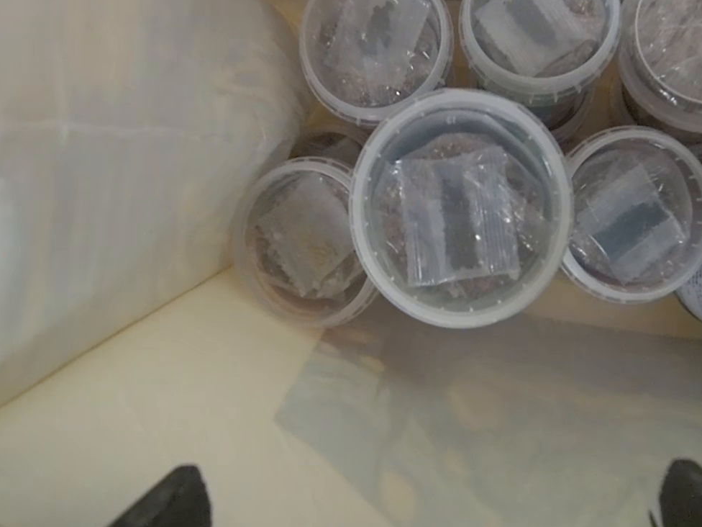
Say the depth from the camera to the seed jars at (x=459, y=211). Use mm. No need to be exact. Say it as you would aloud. One hundred forty-eight millimetres
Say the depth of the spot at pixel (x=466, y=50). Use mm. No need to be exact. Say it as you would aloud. One hundred ninety-nine millimetres
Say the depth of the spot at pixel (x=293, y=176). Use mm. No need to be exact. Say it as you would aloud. Two hundred fifteen millimetres
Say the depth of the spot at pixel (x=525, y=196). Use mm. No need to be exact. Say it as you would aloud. One hundred forty-two millimetres
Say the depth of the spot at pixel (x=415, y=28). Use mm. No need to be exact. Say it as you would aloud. Two hundred two millimetres
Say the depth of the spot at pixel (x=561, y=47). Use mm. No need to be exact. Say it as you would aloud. One hundred eighty-seven millimetres
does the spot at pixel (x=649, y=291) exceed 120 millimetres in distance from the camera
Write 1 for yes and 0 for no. 1
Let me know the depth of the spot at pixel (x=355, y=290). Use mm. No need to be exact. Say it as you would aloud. Two hundred eighteen millimetres
